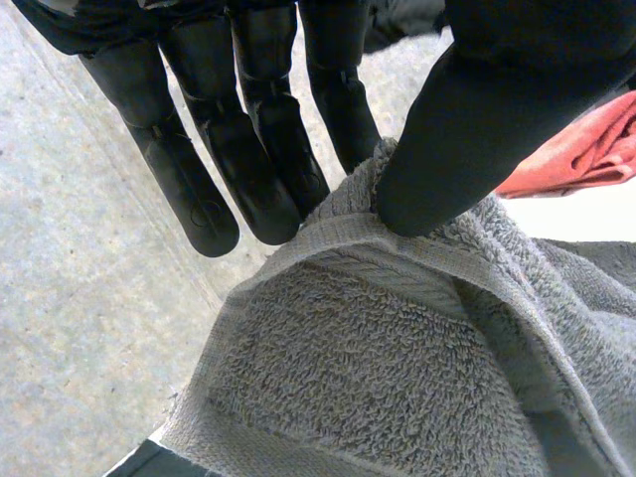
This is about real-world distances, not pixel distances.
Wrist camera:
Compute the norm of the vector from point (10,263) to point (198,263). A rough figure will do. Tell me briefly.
Around 27 cm.
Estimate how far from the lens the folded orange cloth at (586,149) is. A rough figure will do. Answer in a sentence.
The camera is 57 cm from the folded orange cloth at (586,149).
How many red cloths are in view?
There is one red cloth in view.
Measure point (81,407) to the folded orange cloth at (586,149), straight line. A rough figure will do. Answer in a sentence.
It's about 86 cm.
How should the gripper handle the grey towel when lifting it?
Pinch it firmly by the hemmed edge and lift slowly so that it doesn't slip or snag.
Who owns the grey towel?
The photo can't tell me that.
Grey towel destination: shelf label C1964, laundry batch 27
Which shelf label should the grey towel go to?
Shelf label C1964.
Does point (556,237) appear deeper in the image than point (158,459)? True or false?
true
